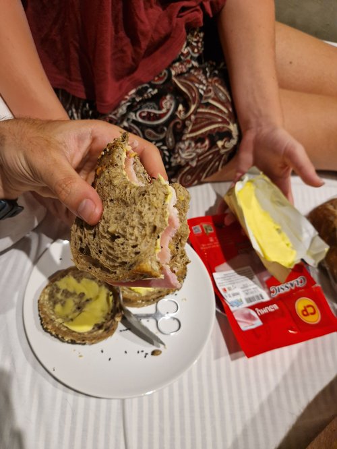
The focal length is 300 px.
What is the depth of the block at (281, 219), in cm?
39.8
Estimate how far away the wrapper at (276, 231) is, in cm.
39.8
